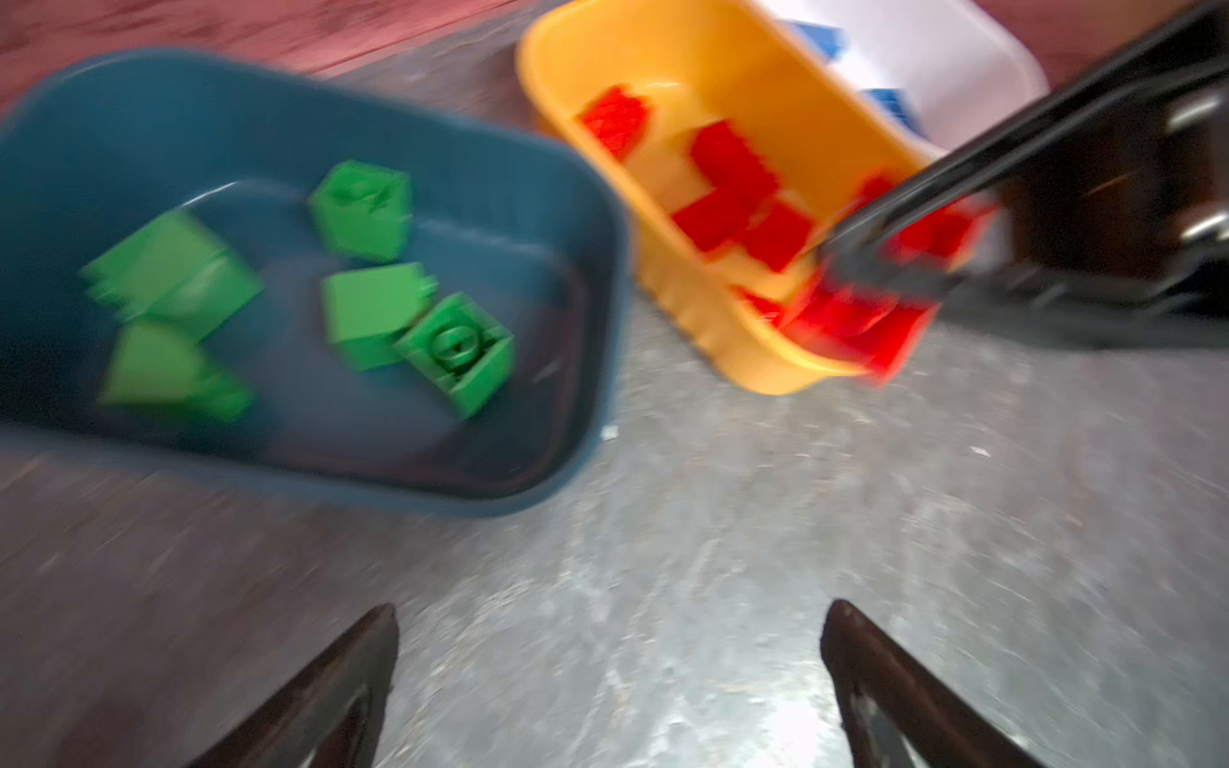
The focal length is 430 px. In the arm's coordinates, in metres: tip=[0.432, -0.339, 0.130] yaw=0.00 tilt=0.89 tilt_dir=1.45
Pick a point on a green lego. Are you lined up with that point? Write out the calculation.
Green lego: at (360, 198)
Going straight down, the gripper lands at: (566, 607)
Offset right in the picture: about -0.113 m
Offset up in the picture: about 0.175 m
Picture right, in the arm's axes = (cos(yaw), sin(yaw)) = (cos(0.00), sin(0.00)) = (1.000, 0.000)
Picture up, in the arm's axes = (-sin(yaw), cos(yaw)) = (0.000, 1.000)
Move = offset right * picture right + offset up * picture up = -0.113 * (1.000, 0.000) + 0.175 * (0.000, 1.000) = (-0.113, 0.175) m
Goal = tip + move = (0.432, -0.339) + (-0.113, 0.175) = (0.319, -0.164) m
Distance to move = sqrt((-0.113)^2 + 0.175^2) = 0.208 m
Lined up (within 0.02 m)? 0.208 >= 0.02, so no
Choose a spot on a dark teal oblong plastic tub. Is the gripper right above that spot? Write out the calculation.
Dark teal oblong plastic tub: at (147, 132)
Going straight down, the gripper lands at: (566, 607)
Offset right in the picture: about -0.202 m
Offset up in the picture: about 0.186 m
Picture right, in the arm's axes = (cos(yaw), sin(yaw)) = (cos(0.00), sin(0.00)) = (1.000, 0.000)
Picture up, in the arm's axes = (-sin(yaw), cos(yaw)) = (0.000, 1.000)
Move = offset right * picture right + offset up * picture up = -0.202 * (1.000, 0.000) + 0.186 * (0.000, 1.000) = (-0.202, 0.186) m
Goal = tip + move = (0.432, -0.339) + (-0.202, 0.186) = (0.230, -0.153) m
Distance to move = sqrt((-0.202)^2 + 0.186^2) = 0.275 m
Lined up (within 0.02 m)? 0.275 >= 0.02, so no
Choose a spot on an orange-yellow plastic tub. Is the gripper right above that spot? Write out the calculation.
Orange-yellow plastic tub: at (706, 57)
Going straight down, the gripper lands at: (566, 607)
Offset right in the picture: about 0.081 m
Offset up in the picture: about 0.322 m
Picture right, in the arm's axes = (cos(yaw), sin(yaw)) = (cos(0.00), sin(0.00)) = (1.000, 0.000)
Picture up, in the arm's axes = (-sin(yaw), cos(yaw)) = (0.000, 1.000)
Move = offset right * picture right + offset up * picture up = 0.081 * (1.000, 0.000) + 0.322 * (0.000, 1.000) = (0.081, 0.322) m
Goal = tip + move = (0.432, -0.339) + (0.081, 0.322) = (0.513, -0.017) m
Distance to move = sqrt(0.081^2 + 0.322^2) = 0.332 m
Lined up (within 0.02 m)? 0.332 >= 0.02, so no
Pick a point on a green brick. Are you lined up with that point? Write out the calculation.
Green brick: at (377, 299)
Going straight down, the gripper lands at: (566, 607)
Offset right in the picture: about -0.093 m
Offset up in the picture: about 0.120 m
Picture right, in the arm's axes = (cos(yaw), sin(yaw)) = (cos(0.00), sin(0.00)) = (1.000, 0.000)
Picture up, in the arm's axes = (-sin(yaw), cos(yaw)) = (0.000, 1.000)
Move = offset right * picture right + offset up * picture up = -0.093 * (1.000, 0.000) + 0.120 * (0.000, 1.000) = (-0.093, 0.120) m
Goal = tip + move = (0.432, -0.339) + (-0.093, 0.120) = (0.339, -0.219) m
Distance to move = sqrt((-0.093)^2 + 0.120^2) = 0.152 m
Lined up (within 0.02 m)? 0.152 >= 0.02, so no
